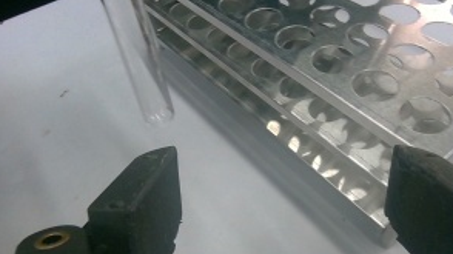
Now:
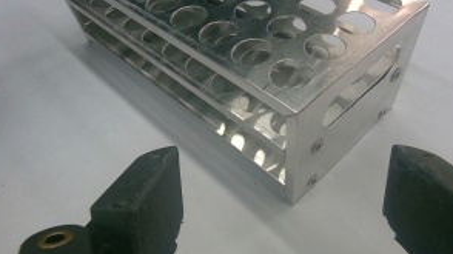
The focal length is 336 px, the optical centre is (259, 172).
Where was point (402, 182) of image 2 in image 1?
on the gripper
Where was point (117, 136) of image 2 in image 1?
[192, 153]
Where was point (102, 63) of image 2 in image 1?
[173, 72]
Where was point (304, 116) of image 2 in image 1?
hidden
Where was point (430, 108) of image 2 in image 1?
out of view
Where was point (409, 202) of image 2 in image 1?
on the gripper
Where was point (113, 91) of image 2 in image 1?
[186, 103]
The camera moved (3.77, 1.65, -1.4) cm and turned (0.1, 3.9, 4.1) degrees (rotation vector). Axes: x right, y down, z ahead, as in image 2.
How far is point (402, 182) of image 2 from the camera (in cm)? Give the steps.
Same point in image 1: it moves with the camera, so can't triangulate
Estimated depth: about 9.2 cm
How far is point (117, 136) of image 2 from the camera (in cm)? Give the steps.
Same point in image 1: (192, 153)
Lens distortion: small
With the camera's turn undone = (192, 153) rotated by (-0.1, -3.9, -4.1) degrees = (167, 159)
Shift in x = 167 - 117 = 50 px
Pixels from centre = 167 - 259 = -92 px
Depth = (focal length * move right - pixels from centre * move ahead) / shift = (336 * 3.77 - (-92) * (-1.4)) / 50 = (1266.72 - 128.8) / 50 = 1137.92 / 50 = 22.8 cm
